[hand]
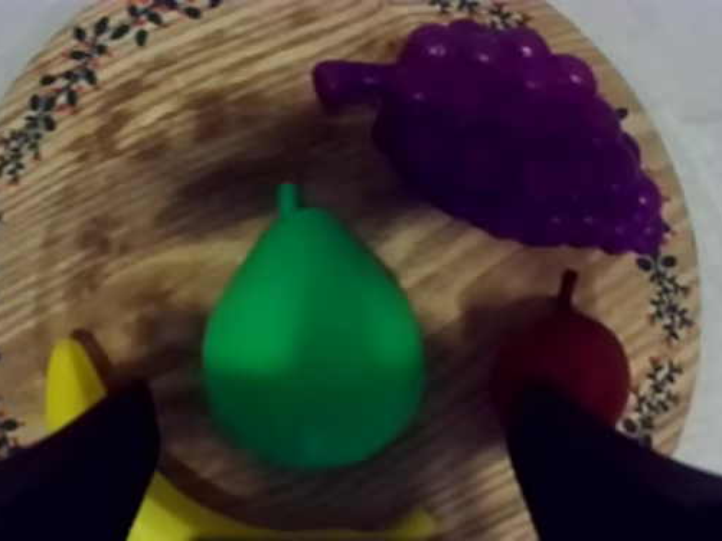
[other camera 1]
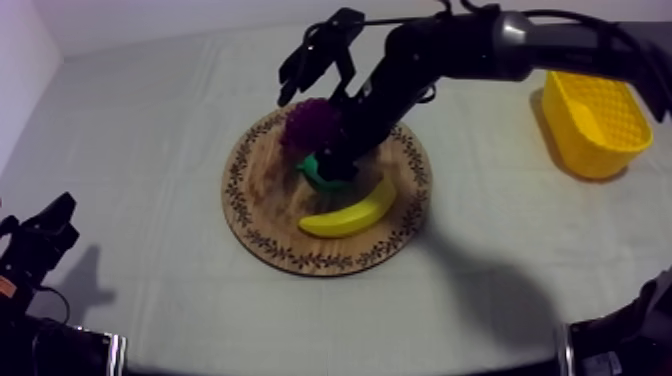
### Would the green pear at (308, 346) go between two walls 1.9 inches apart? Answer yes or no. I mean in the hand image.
No

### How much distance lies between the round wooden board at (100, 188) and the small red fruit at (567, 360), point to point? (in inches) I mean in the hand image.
7

